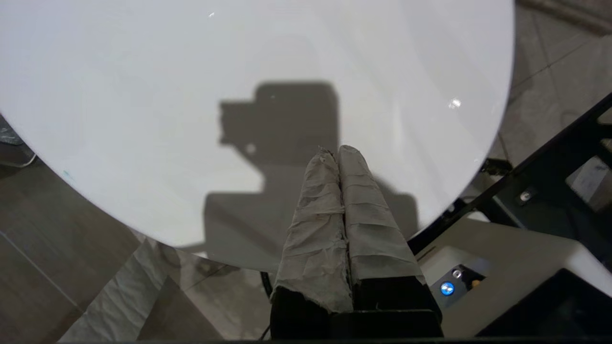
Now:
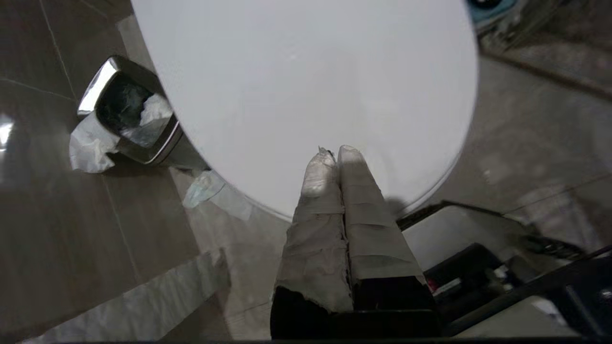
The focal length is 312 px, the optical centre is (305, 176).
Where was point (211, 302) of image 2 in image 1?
[162, 283]
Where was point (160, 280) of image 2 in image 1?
[100, 299]
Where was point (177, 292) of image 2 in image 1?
[124, 301]
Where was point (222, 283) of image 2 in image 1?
[168, 261]
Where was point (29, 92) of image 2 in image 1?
out of view
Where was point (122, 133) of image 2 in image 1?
out of view
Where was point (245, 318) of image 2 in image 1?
[203, 287]
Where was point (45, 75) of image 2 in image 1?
out of view
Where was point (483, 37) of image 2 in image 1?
out of view
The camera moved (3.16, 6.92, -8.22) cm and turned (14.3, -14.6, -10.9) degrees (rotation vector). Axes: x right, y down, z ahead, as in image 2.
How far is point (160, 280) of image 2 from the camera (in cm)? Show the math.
Match in image 1: (100, 299)
Lens distortion: small
With the camera's turn undone = (100, 299) rotated by (-14.3, 14.6, 10.9) degrees = (158, 340)
Shift in y = 340 - 280 = 60 px
Pixels from centre = 340 - 176 = 164 px
Depth = (focal length * move down - pixels from centre * move ahead) / shift = (312 * 6.92 - 164 * (-8.22)) / 60 = (2159.04 - (-1348.08)) / 60 = 3507.12 / 60 = 58.5 cm
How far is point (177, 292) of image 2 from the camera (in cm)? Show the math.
Match in image 1: (124, 301)
Lens distortion: small
With the camera's turn undone = (124, 301) rotated by (-14.3, 14.6, 10.9) degrees = (177, 349)
Shift in y = 349 - 292 = 57 px
Pixels from centre = 349 - 176 = 173 px
Depth = (focal length * move down - pixels from centre * move ahead) / shift = (312 * 6.92 - 173 * (-8.22)) / 57 = (2159.04 - (-1422.06)) / 57 = 3581.1 / 57 = 62.8 cm
